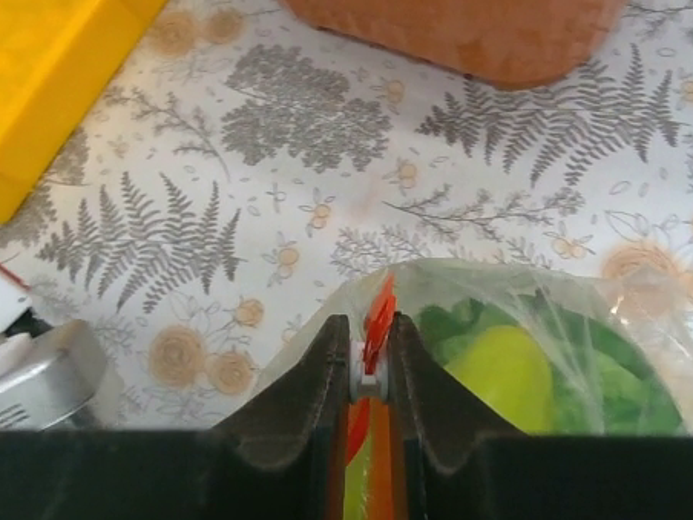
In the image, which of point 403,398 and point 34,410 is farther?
point 34,410

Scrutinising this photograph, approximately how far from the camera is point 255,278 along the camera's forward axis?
0.395m

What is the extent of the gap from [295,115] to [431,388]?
341mm

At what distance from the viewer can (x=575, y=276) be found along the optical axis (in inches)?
13.54

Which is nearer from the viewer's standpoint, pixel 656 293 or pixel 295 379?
pixel 295 379

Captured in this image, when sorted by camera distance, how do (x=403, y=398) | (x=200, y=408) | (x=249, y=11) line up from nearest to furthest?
(x=403, y=398) → (x=200, y=408) → (x=249, y=11)

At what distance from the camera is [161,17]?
0.458 metres

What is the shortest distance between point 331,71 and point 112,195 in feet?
0.587

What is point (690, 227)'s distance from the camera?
0.333m

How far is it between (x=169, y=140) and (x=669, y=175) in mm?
330

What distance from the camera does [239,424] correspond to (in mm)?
82

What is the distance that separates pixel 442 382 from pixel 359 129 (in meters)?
0.318

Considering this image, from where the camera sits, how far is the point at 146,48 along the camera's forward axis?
0.456 m

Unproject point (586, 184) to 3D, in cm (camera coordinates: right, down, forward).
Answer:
(14.4, -4.5, 35.3)

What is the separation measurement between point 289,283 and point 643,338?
8.38 inches

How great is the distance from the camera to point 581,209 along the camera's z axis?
0.351 metres

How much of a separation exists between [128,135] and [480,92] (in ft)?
0.829

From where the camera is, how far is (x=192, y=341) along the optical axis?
1.304 feet

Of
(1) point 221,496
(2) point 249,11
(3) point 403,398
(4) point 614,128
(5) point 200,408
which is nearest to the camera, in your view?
(1) point 221,496

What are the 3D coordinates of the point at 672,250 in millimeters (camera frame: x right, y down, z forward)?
(186, -5, 333)

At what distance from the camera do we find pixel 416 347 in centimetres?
11.8

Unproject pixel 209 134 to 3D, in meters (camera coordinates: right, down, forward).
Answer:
(-0.096, -0.088, 0.426)

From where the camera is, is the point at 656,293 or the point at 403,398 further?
the point at 656,293
